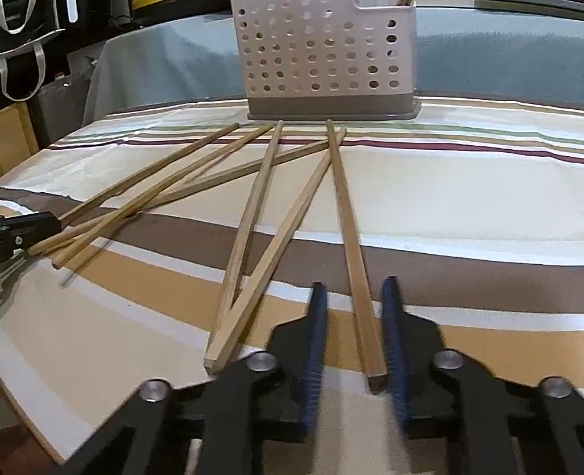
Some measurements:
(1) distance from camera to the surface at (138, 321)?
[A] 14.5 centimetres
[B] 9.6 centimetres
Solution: [A]
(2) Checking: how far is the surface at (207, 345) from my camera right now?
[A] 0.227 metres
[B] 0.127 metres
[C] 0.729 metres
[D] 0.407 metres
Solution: [B]
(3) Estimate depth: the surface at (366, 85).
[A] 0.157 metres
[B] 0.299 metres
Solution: [B]
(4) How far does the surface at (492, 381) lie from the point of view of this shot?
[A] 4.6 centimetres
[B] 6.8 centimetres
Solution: [B]
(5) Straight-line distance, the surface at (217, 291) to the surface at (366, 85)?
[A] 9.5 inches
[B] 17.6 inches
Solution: [A]
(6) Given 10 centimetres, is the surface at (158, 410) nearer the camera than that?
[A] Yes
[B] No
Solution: [A]
